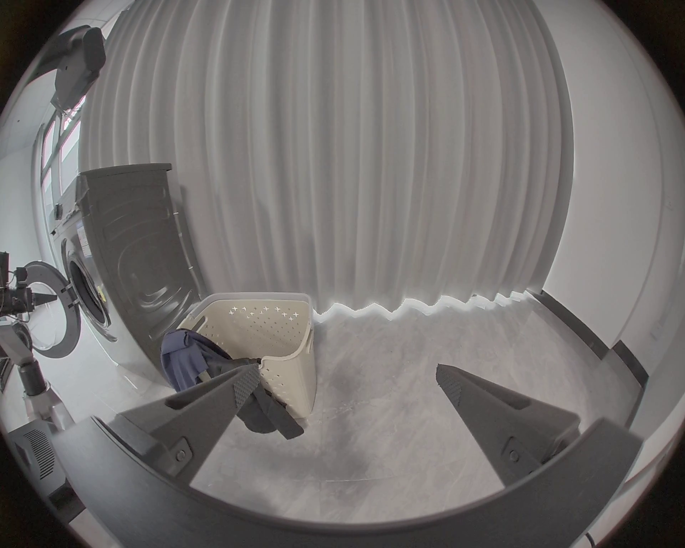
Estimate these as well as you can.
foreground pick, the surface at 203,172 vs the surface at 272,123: surface at 272,123
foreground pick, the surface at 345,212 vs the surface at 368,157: surface at 368,157
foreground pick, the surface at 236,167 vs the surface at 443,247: surface at 236,167
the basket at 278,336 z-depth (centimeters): 64.7
